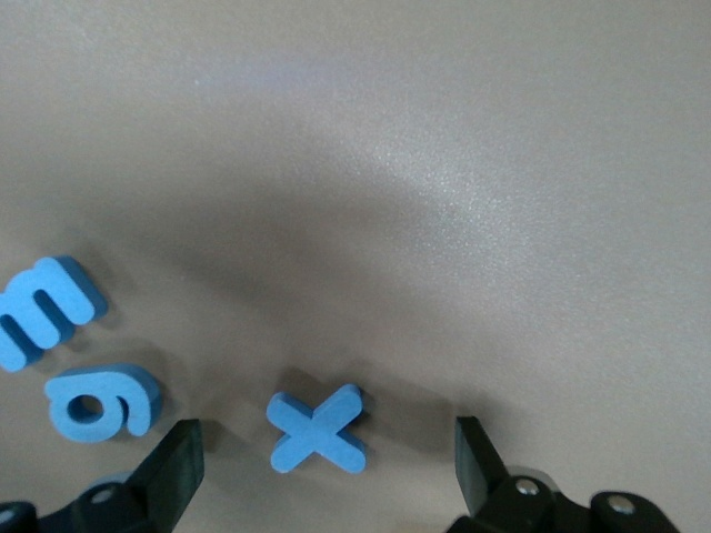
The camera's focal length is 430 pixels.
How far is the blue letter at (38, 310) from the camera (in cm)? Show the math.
Real span ≈ 2.4 cm
Edges: (16, 277), (59, 342)
Span in pixels = √((59 − 16)² + (342 − 277)²) = 78 px
Depth = focal length × real span ÷ span in pixels = 430 × 2.4 ÷ 78 = 13.2 cm
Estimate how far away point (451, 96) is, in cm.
13.2
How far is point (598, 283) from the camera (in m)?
0.140
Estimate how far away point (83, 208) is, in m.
0.137
